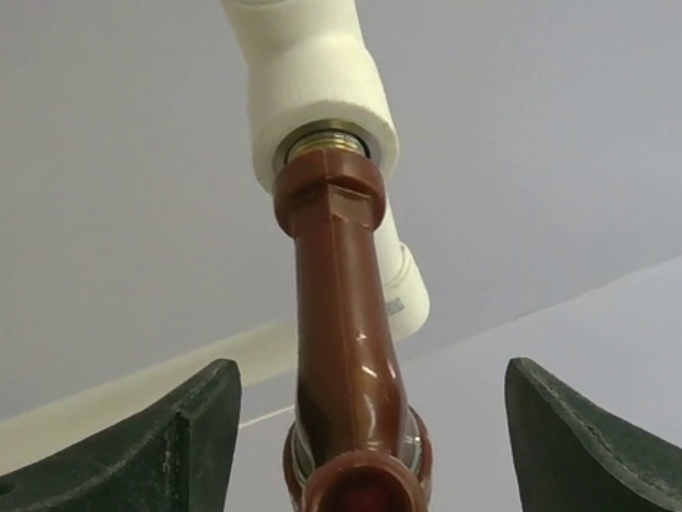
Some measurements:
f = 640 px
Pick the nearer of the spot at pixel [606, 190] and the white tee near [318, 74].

white tee near [318, 74]

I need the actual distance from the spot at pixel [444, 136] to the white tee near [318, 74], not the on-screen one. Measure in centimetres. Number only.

39.7

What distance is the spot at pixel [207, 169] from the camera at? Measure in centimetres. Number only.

51.7

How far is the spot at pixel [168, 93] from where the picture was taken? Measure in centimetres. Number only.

47.9

